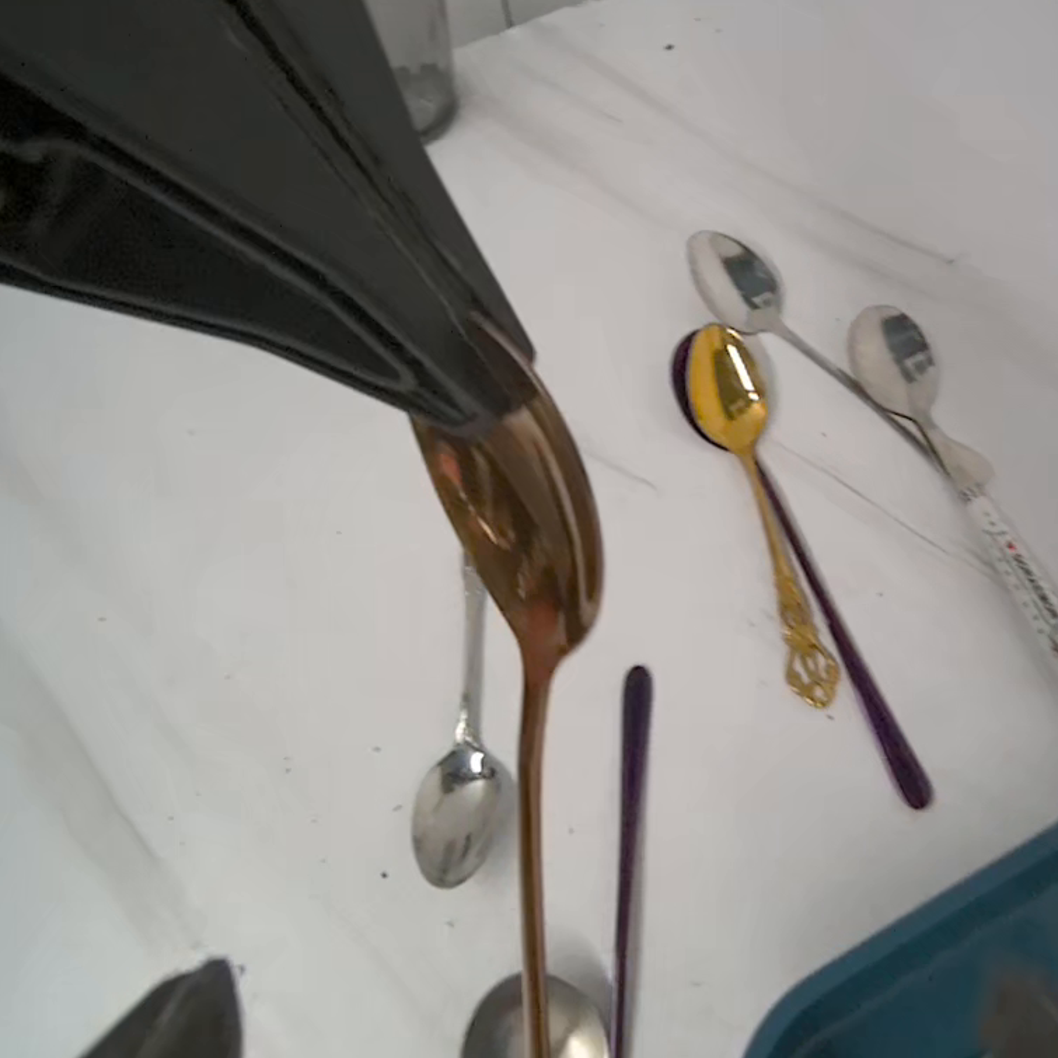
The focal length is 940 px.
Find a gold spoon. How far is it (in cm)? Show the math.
Position in the image: (723, 379)
Edges: (710, 326), (807, 700)
Span in pixels = √((807 - 710)² + (700 - 326)²) = 386 px
True span ≈ 15.9 cm
Distance = focal length · true span / span in pixels = 940 · 15.9 / 386 = 38.7 cm
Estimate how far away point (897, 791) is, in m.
0.356
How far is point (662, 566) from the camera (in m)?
0.405
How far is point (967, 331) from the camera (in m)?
0.445
